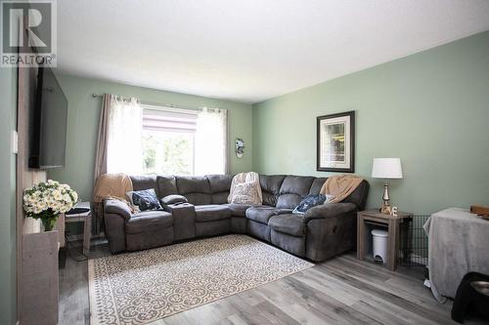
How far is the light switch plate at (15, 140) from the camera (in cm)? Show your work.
Edge pixels: (14, 130), (14, 154)
Physical size ~ 15.3 cm
Size in the image = 154 - 130 = 24 px
Focal length ~ 250 px
Distance from the camera = focal length * physical size / size in the image = 250 * 15.3 / 24 = 159.4 cm
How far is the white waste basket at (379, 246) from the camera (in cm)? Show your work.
Edge pixels: (379, 229), (379, 261)
Physical size ~ 37.4 cm
Size in the image = 261 - 229 = 32 px
Distance from the camera = focal length * physical size / size in the image = 250 * 37.4 / 32 = 292.2 cm
